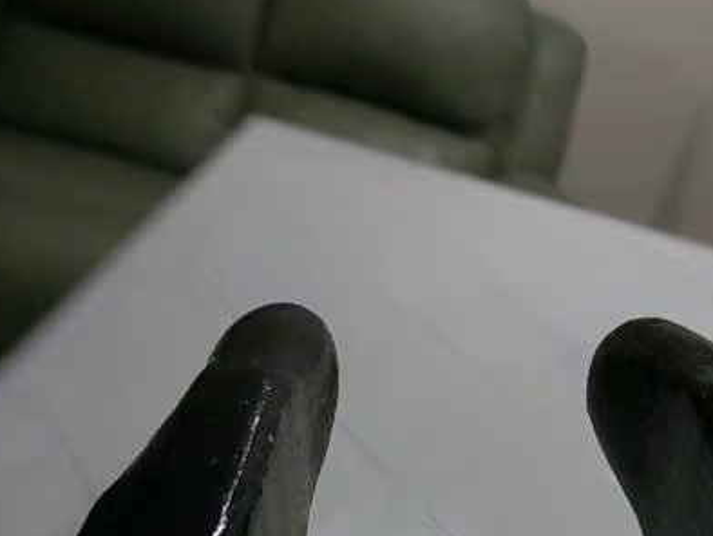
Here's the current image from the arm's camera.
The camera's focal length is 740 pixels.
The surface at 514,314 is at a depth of 508 millimetres.
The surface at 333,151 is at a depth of 869 millimetres.
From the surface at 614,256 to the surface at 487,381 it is 444 millimetres.
